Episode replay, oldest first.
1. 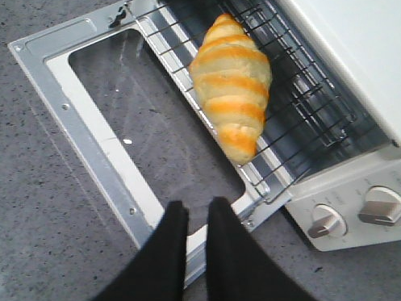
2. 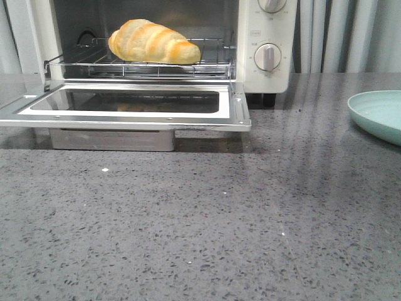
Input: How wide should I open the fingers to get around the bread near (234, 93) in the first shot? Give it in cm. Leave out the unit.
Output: 7.6
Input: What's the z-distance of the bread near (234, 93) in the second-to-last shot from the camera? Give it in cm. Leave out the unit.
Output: 35.6
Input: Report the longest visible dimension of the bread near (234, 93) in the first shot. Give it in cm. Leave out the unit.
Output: 11.9
